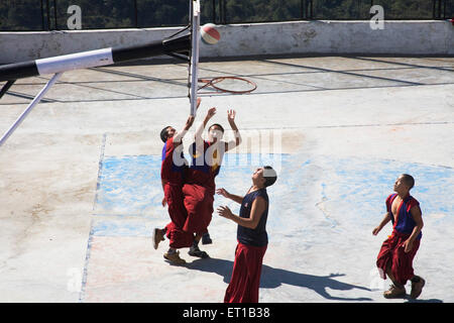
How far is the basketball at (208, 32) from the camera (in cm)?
1634.6
